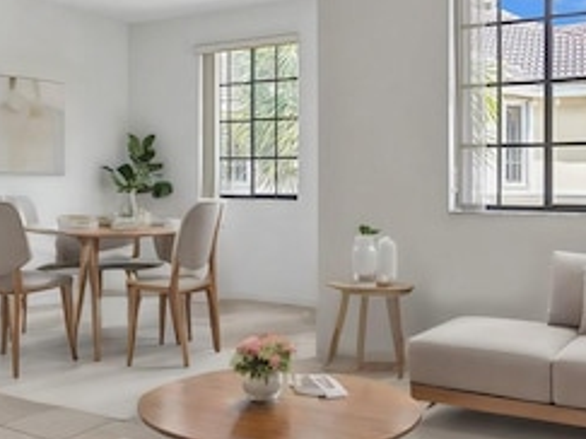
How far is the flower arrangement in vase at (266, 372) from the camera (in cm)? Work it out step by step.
Edges: (262, 334), (262, 403)
Physical span ≈ 22.9 cm
Span in the image = 403 − 334 = 69 px
Focal length ≈ 770 px
Distance from the camera = focal length × physical span ÷ span in the image = 770 × 22.9 ÷ 69 = 255.6 cm
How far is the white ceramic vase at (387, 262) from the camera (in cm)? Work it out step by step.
Edges: (388, 235), (387, 283)
Physical span ≈ 28.1 cm
Span in the image = √((388 − 387)² + (283 − 235)²) = 48 px
Distance from the camera = focal length × physical span ÷ span in the image = 770 × 28.1 ÷ 48 = 450.8 cm
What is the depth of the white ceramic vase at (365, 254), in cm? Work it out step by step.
Edges: (365, 233), (365, 282)
Physical span ≈ 28.1 cm
Span in the image = 282 − 233 = 49 px
Distance from the camera = focal length × physical span ÷ span in the image = 770 × 28.1 ÷ 49 = 441.6 cm
